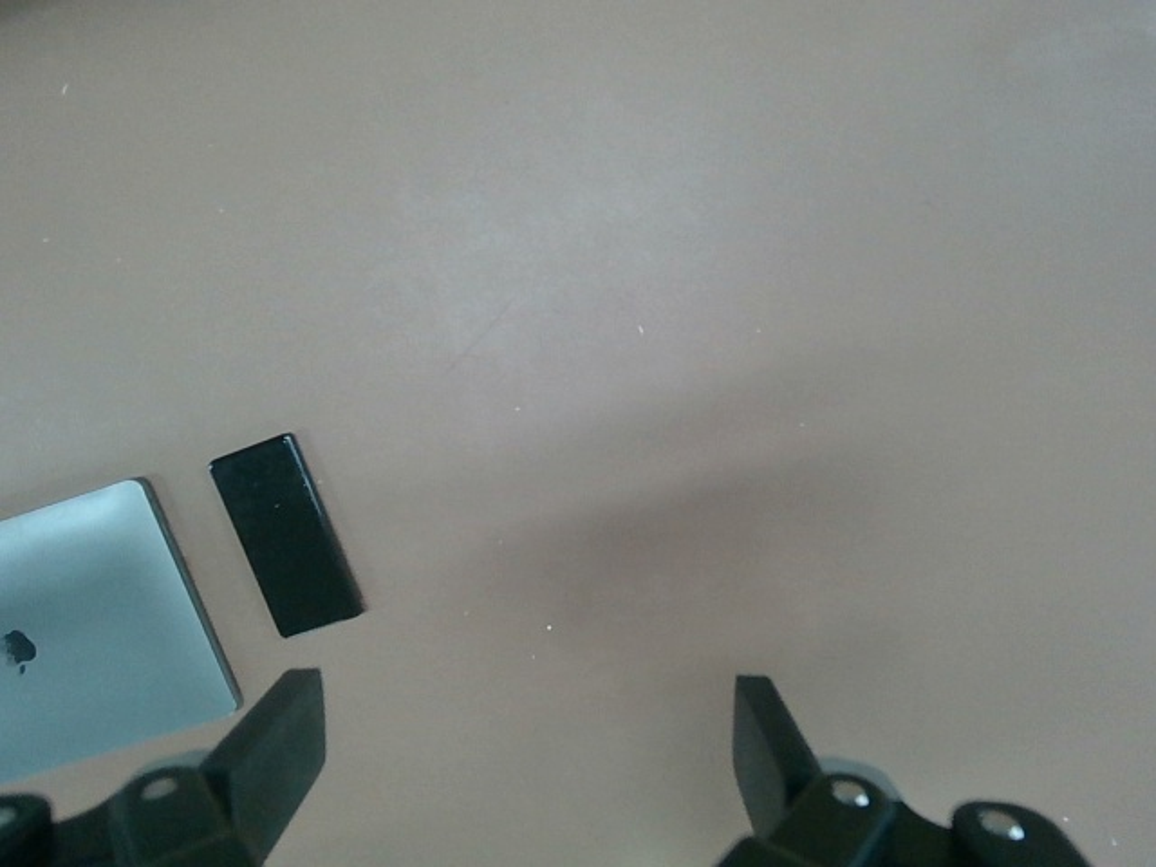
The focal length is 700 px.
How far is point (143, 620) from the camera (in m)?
0.57
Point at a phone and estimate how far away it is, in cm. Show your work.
Location: (288, 533)
Edge pixels: (249, 447), (324, 625)
Apparent span = √((324 - 249)² + (625 - 447)²) = 193 px
True span ≈ 15.8 cm
Distance = focal length · true span / apparent span = 700 · 15.8 / 193 = 57.3 cm
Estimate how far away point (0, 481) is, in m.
0.57
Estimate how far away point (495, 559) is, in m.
0.57
